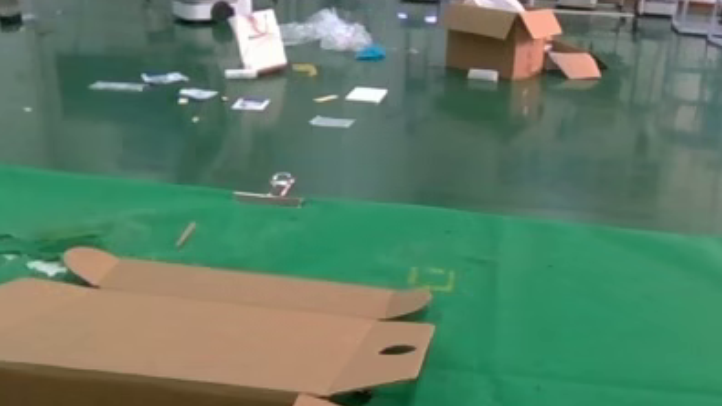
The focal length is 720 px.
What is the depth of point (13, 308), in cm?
47.9
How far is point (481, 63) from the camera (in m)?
4.05
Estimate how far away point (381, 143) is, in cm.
315.0
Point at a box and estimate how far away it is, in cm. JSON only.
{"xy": [503, 42], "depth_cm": 395.2}
